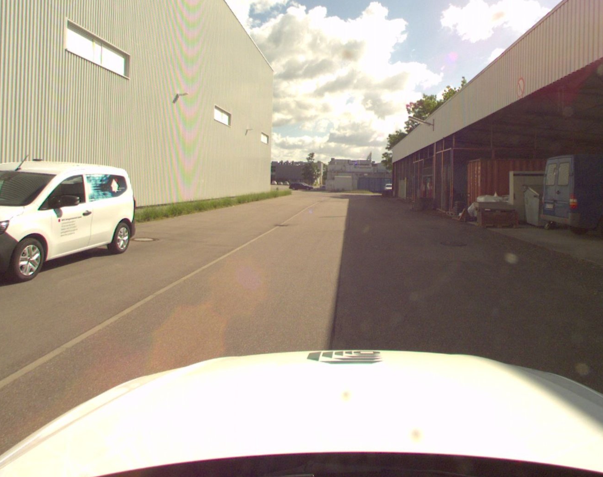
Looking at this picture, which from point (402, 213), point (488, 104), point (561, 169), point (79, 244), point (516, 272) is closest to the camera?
point (516, 272)

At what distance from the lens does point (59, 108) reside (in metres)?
14.8

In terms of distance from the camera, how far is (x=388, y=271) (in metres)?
7.67

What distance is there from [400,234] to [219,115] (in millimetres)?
22806

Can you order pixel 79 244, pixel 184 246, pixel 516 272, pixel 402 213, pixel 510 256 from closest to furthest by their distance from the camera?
pixel 516 272, pixel 79 244, pixel 510 256, pixel 184 246, pixel 402 213

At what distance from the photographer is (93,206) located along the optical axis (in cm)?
860

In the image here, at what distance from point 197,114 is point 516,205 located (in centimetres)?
1937

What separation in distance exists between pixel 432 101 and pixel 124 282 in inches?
2233

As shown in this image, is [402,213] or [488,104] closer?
[488,104]

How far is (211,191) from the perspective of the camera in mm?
31037

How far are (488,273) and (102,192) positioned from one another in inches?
287

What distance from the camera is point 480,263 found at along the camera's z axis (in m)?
8.29

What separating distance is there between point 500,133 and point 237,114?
20670 mm

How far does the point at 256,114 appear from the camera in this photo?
4341 centimetres

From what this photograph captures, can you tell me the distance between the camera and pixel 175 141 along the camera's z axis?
24351 millimetres

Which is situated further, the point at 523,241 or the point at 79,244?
the point at 523,241

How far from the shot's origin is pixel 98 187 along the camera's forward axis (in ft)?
29.3

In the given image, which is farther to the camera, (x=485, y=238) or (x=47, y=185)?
(x=485, y=238)

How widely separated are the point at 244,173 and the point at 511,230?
2930 cm

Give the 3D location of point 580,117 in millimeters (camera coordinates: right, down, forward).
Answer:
(13502, -5719, 20047)

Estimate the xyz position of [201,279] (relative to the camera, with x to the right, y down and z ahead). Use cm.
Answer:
(-157, 62, 750)

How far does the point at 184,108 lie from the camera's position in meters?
25.3

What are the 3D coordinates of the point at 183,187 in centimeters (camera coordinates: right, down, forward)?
(-664, -294, 2588)
